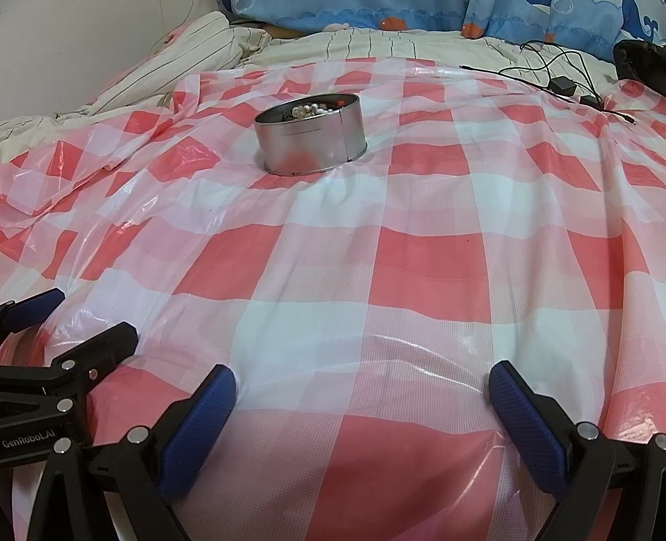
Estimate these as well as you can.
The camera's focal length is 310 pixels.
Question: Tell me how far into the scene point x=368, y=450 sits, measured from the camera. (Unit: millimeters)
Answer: That's 90mm.

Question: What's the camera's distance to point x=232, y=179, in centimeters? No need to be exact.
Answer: I'd say 25cm.

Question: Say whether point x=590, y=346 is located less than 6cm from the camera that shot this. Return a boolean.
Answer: False

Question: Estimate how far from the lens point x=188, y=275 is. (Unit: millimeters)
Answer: Depth: 171mm.

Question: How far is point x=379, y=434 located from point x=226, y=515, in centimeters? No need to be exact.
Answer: roughly 6cm

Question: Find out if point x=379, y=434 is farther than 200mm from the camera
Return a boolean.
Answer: False

